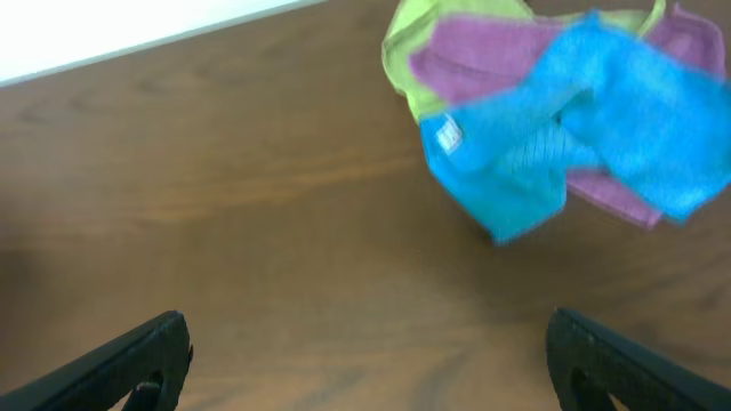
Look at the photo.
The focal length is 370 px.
Operator: For this image, determine the depth of the surface at 159,153. Use centimetres. Format: JSON
Robot: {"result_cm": 45.7}
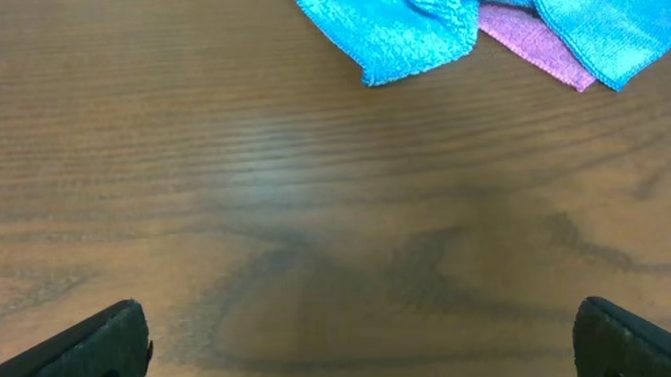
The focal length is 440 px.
Operator: For this image, determine the depth of the surface at 134,0. Use centimetres. Format: JSON
Robot: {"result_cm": 25.4}
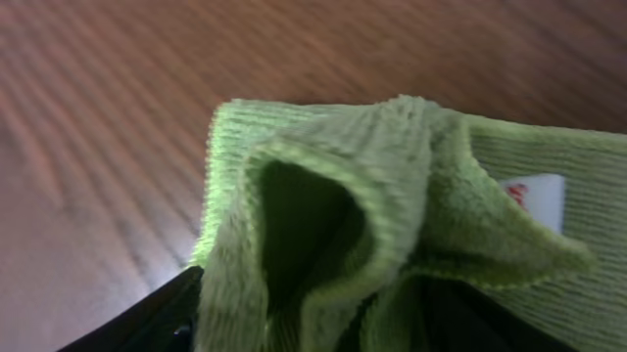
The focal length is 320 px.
Operator: For this image, determine the depth of the surface at 565,121. Use centimetres. Format: JSON
Robot: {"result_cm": 11.5}
